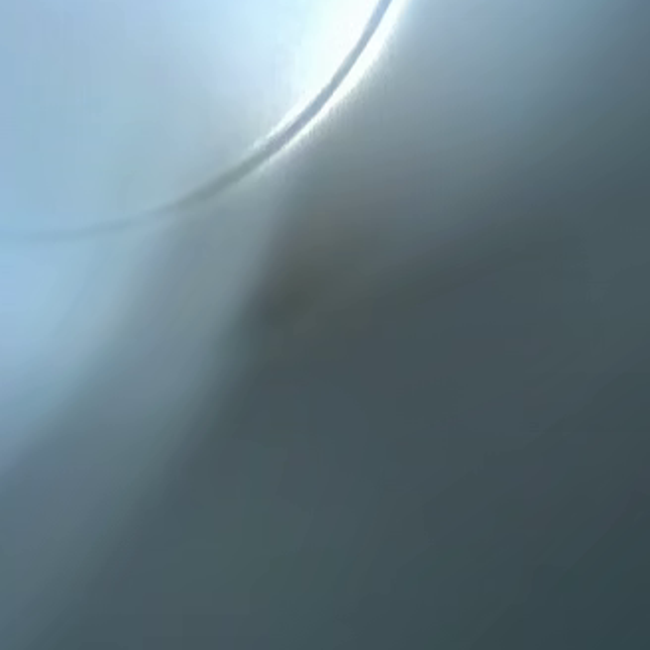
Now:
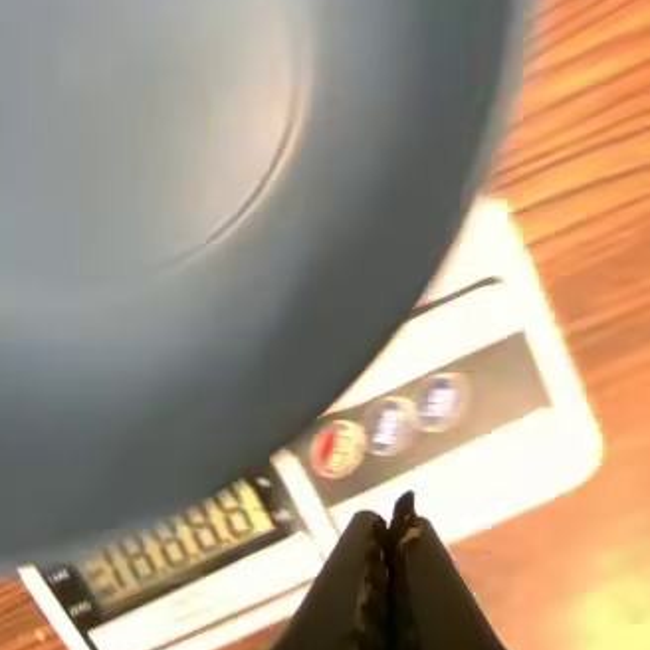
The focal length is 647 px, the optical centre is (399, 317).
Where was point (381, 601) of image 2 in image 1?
on the gripper
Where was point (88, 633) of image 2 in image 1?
out of view
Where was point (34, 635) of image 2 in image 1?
out of view
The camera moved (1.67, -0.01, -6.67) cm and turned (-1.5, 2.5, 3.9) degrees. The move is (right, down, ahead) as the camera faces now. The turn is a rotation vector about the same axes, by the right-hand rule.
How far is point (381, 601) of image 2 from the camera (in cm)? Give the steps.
Same point in image 1: it moves with the camera, so can't triangulate
Depth by eye ≈ 7.7 cm
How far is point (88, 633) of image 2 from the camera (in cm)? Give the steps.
Same point in image 1: out of view, so can't triangulate
Depth by eye ≈ 16.9 cm
